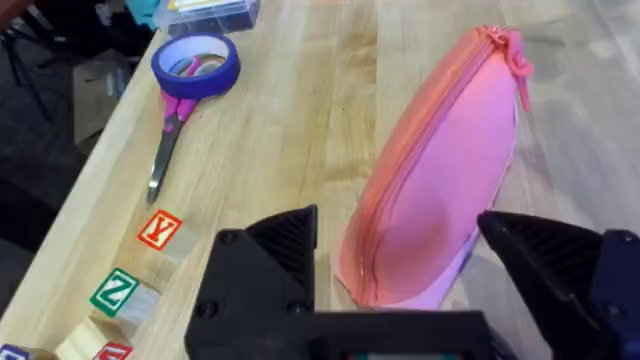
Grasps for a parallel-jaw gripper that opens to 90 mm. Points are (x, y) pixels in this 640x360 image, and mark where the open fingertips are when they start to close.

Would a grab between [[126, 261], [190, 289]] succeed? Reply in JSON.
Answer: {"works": false, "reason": "slips"}

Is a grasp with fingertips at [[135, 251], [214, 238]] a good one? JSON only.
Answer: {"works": true}

